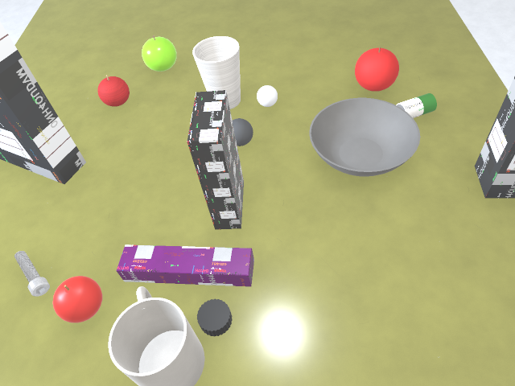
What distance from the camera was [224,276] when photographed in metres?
0.544

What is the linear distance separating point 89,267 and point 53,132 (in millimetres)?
230

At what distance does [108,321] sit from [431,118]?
617 mm

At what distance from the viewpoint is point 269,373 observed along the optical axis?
48.9cm

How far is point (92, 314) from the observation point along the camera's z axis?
534 mm

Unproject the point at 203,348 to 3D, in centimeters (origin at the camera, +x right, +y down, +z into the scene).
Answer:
(-6.8, 19.4, 51.5)

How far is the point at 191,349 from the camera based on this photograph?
0.449m

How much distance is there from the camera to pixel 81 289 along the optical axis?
526 mm

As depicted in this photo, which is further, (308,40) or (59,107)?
(308,40)

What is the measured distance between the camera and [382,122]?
706 millimetres

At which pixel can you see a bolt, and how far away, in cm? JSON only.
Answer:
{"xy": [31, 275], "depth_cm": 58.6}

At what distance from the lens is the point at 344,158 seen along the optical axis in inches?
27.06

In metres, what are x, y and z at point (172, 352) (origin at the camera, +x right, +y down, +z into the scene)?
(-0.105, 0.197, 0.512)

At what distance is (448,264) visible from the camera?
1.816 feet

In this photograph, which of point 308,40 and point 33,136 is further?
point 308,40

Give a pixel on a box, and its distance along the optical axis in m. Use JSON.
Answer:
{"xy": [216, 158], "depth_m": 0.506}

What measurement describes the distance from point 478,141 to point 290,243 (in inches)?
14.41

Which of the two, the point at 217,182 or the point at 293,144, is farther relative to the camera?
the point at 293,144

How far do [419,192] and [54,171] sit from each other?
593 mm
